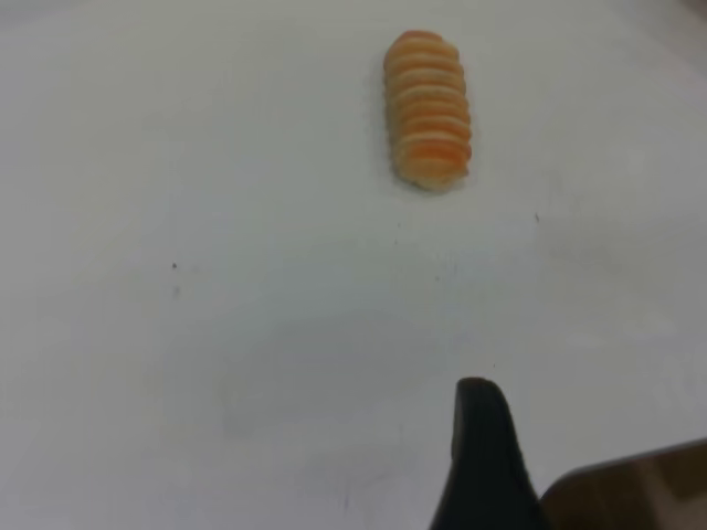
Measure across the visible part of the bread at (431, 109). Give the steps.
Actual size ~ 6.1 cm
Edge pixels: (388, 113), (467, 107)
Size in pixels = sqrt((467 - 388)**2 + (113 - 107)**2) = 79 px
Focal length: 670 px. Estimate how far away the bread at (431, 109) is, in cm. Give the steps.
Distance = focal length * actual size / size in pixels = 670 * 6.1 / 79 = 51.7 cm
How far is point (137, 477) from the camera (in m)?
0.42
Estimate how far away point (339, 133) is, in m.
0.55
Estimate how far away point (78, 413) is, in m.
0.45
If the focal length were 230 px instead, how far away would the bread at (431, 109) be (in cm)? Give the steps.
Distance = focal length * actual size / size in pixels = 230 * 6.1 / 79 = 17.8 cm
